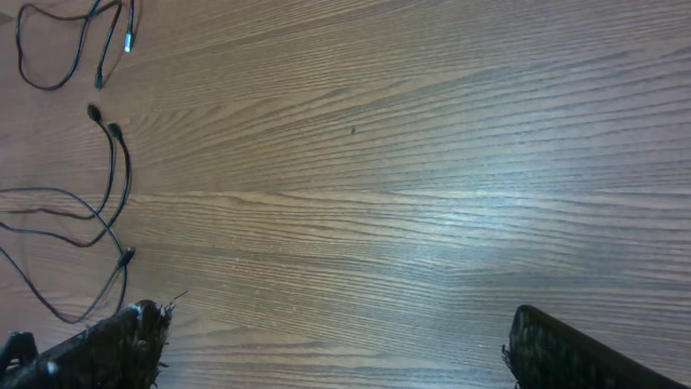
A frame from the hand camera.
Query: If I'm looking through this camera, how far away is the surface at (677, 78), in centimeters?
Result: 28.2cm from the camera.
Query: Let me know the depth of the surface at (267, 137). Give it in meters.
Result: It's 0.439m away.
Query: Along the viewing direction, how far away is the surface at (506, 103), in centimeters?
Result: The surface at (506, 103) sits about 33.1cm away.
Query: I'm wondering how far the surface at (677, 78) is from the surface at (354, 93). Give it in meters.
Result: It's about 0.283m.
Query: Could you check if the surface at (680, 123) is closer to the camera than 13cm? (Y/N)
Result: N.
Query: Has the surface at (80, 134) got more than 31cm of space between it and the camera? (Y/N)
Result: Y.
